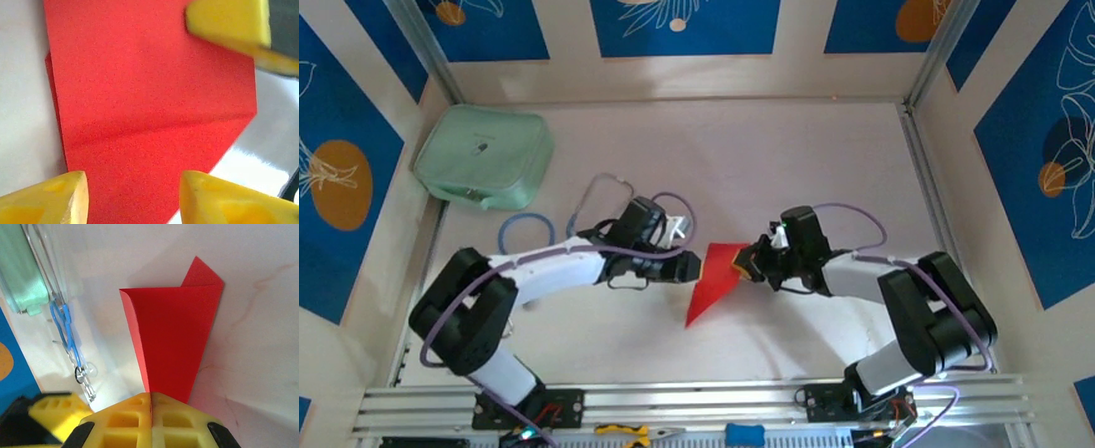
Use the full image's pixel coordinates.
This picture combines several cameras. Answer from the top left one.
[INFO] the creased red paper located at column 136, row 39 left-right offset: 0.2 cm to the right.
[INFO] end effector to the creased red paper located at column 136, row 39 axial: 6.6 cm.
